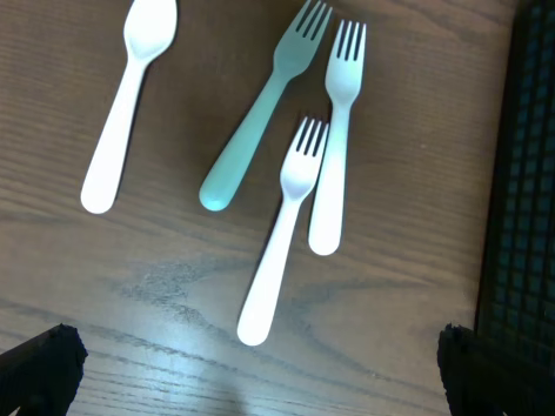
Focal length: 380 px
Input: If you rotated the image a full 360 degrees, which side of the fork at pixel (302, 162) would the white spoon at pixel (151, 25) be on, left or right?
Output: left
Input: Looking at this photo directly, which side of the picture is the white spoon at pixel (151, 25) on, right or left?
Output: left
